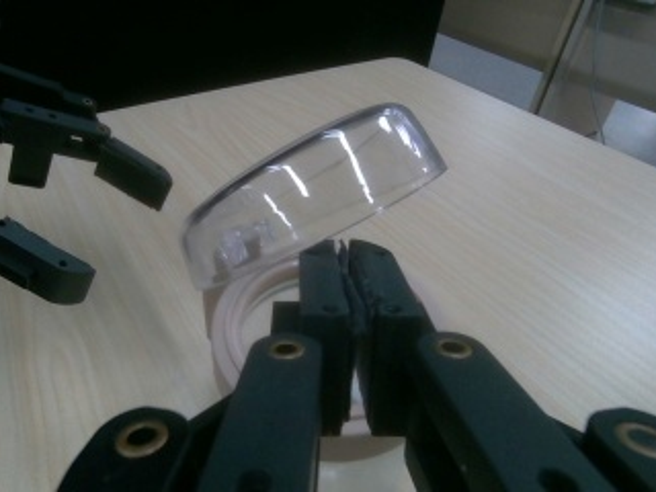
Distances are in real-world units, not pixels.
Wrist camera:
- est. distance the spot at x=437, y=74 to the spot at x=37, y=292: 57.1 centimeters
- the spot at x=126, y=70 depth value: 86.1 centimeters
- closest to lens, the spot at x=175, y=302 or the spot at x=437, y=74: the spot at x=175, y=302
- the spot at x=37, y=292 or the spot at x=197, y=302 in front: the spot at x=37, y=292
